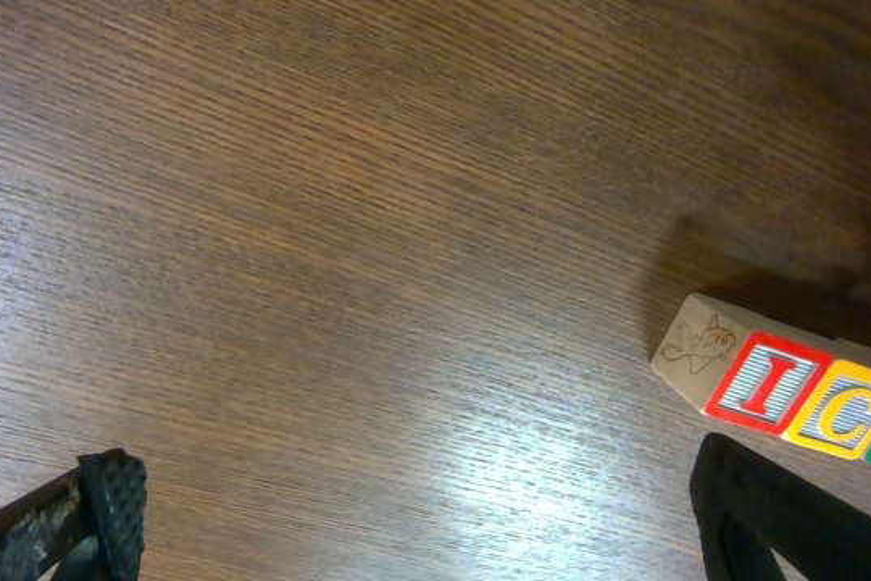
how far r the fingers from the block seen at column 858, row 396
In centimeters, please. 15.2 cm
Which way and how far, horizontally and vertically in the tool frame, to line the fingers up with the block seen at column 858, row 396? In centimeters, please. 13.9 cm right, then 2.5 cm down
